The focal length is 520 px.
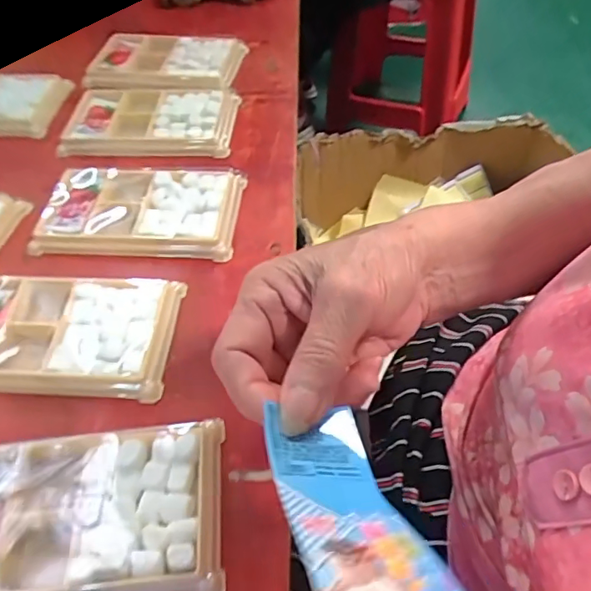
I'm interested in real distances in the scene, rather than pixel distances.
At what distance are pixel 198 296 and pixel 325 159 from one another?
2.480ft

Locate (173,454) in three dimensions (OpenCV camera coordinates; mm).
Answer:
(-60, 78, 254)

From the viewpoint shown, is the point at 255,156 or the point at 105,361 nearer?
the point at 105,361

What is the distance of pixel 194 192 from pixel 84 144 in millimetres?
115

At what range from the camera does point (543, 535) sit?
22.9cm

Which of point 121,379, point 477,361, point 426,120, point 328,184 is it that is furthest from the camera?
point 426,120

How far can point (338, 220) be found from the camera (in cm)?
115.1

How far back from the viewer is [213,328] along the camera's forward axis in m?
0.316

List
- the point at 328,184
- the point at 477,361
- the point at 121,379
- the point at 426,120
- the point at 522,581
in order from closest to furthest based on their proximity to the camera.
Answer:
1. the point at 522,581
2. the point at 121,379
3. the point at 477,361
4. the point at 328,184
5. the point at 426,120

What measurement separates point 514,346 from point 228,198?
209 mm

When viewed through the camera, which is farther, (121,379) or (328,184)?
(328,184)

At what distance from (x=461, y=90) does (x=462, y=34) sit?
0.459 ft

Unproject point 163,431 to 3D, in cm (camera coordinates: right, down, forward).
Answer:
(-6.6, 6.8, 26.1)

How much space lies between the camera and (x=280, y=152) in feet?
1.317

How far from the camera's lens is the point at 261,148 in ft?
1.360

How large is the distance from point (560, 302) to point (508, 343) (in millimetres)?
36

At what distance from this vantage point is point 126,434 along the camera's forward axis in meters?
0.261

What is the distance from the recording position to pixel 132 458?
10.00 inches

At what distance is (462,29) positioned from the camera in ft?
4.263

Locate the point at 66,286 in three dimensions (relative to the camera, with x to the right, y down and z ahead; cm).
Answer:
(-14.1, -0.5, 31.9)

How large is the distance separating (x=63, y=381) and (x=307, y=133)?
4.175 ft

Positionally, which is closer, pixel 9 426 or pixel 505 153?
pixel 9 426

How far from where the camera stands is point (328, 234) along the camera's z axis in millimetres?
1167
